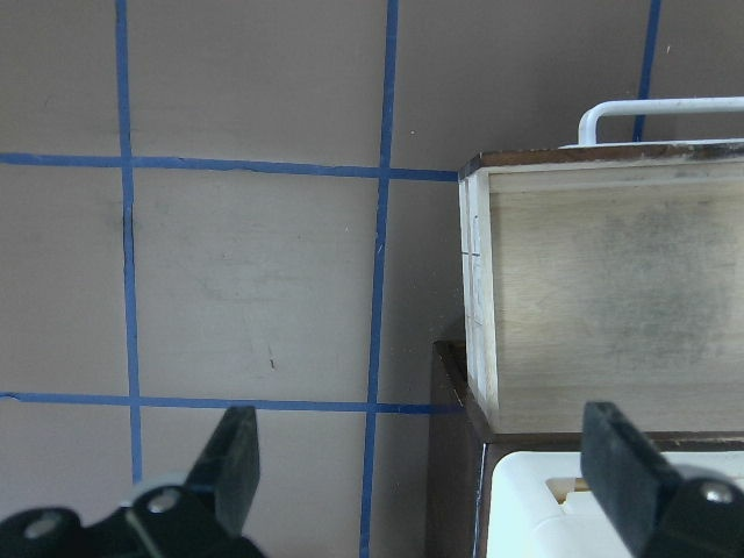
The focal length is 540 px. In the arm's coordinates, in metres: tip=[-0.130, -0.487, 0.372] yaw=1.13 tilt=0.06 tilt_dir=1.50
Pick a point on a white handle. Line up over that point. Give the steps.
White handle: at (712, 104)
Spot straight below the gripper: (379, 247)
Gap right in the picture ≈ 0.231 m
Gap up in the picture ≈ 0.113 m
Picture right, in the arm's axes = (cos(yaw), sin(yaw)) = (cos(1.13), sin(1.13)) = (0.427, 0.904)
Picture up, in the arm's axes = (-sin(yaw), cos(yaw)) = (-0.904, 0.427)
Move = gap right × picture right + gap up × picture up = 0.231 × (0.427, 0.904) + 0.113 × (-0.904, 0.427) = (-0.004, 0.257) m
New position = tip + move = (-0.130, -0.487) + (-0.004, 0.257) = (-0.134, -0.230) m
Distance to move = √((-0.004)² + 0.257²) = 0.257 m
Already lined up (within 0.02 m)? 0.257 ≥ 0.02, so no
